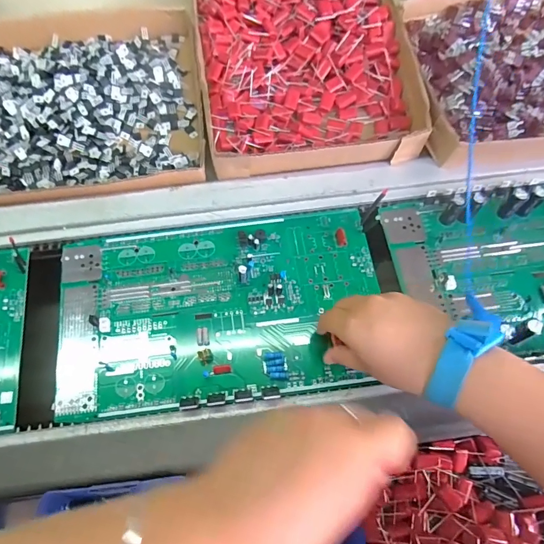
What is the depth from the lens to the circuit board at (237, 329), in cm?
37.5
